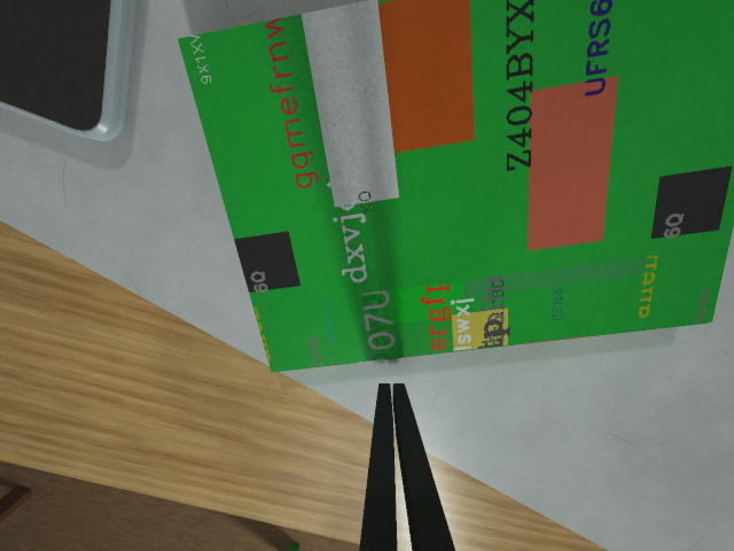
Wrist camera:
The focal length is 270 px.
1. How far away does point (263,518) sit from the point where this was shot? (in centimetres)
15.2 centimetres.
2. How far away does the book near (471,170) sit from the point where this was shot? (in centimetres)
8.8 centimetres.
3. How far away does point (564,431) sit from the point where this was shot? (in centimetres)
12.9 centimetres.
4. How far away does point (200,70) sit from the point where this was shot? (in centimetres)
8.2 centimetres.
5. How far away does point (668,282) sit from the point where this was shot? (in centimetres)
9.7 centimetres.
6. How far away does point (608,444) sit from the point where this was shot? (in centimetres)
13.1 centimetres.
